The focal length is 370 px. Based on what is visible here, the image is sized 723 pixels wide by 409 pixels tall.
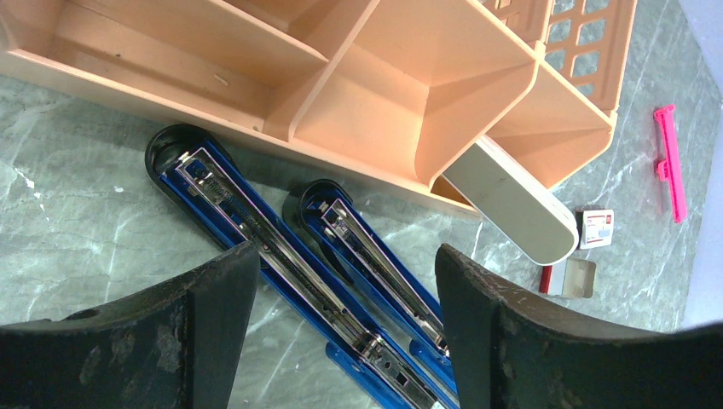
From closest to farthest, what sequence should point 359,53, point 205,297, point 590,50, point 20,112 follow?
1. point 205,297
2. point 20,112
3. point 359,53
4. point 590,50

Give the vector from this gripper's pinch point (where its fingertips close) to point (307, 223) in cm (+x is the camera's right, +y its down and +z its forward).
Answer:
(-2.0, -0.9, 3.4)

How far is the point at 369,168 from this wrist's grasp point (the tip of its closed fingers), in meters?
0.041

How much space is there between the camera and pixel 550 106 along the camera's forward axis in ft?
0.633

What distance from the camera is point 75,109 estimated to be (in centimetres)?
13.7

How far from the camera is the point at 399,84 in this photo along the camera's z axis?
0.190 m

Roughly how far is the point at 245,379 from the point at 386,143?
0.138 m

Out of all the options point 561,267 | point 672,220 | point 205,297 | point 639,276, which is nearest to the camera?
point 205,297

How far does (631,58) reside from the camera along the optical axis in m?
0.418

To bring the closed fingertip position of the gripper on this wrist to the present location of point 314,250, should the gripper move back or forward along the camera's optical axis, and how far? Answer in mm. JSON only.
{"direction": "forward", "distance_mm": 44}

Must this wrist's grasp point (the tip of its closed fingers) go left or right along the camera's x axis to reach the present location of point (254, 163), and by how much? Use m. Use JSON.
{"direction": "left", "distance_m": 0.045}

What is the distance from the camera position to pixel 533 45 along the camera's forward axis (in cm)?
15.4

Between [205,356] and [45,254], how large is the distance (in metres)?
0.087

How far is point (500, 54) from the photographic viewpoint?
0.153 metres

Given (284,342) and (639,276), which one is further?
(639,276)

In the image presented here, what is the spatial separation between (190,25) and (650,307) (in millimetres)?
647

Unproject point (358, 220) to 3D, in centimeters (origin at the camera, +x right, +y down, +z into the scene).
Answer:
(-0.1, 0.7, 19.2)

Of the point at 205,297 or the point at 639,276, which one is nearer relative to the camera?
the point at 205,297

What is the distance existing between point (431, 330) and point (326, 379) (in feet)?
0.232

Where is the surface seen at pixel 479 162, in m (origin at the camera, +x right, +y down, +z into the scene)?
(0.064, -0.024, 0.197)

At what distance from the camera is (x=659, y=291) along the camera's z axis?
0.536 metres

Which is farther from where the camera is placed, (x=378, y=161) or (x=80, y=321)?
(x=378, y=161)

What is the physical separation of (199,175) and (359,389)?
6.30 inches

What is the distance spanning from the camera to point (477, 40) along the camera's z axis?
0.148m

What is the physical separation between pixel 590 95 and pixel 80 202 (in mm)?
261

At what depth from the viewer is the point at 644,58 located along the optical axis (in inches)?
17.29

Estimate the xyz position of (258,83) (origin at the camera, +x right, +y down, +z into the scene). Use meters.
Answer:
(-0.045, -0.055, 0.162)
